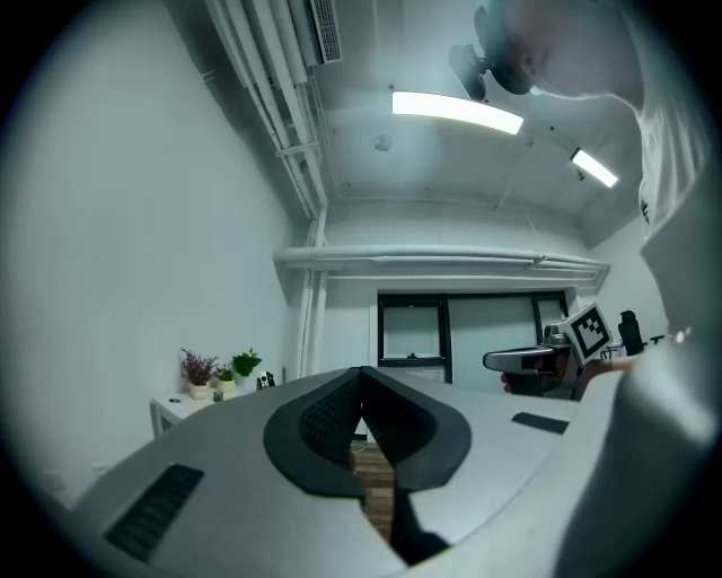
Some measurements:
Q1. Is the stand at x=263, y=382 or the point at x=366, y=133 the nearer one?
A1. the stand at x=263, y=382

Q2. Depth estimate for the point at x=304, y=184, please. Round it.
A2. 1.6 m

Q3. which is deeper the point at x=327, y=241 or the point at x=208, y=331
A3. the point at x=327, y=241

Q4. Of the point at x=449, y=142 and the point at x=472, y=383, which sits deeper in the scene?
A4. the point at x=472, y=383

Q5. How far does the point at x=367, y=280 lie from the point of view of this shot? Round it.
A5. 2.1 m

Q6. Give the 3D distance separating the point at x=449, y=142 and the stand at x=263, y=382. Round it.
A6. 3.0 m

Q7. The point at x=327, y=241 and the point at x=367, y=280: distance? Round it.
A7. 0.7 m

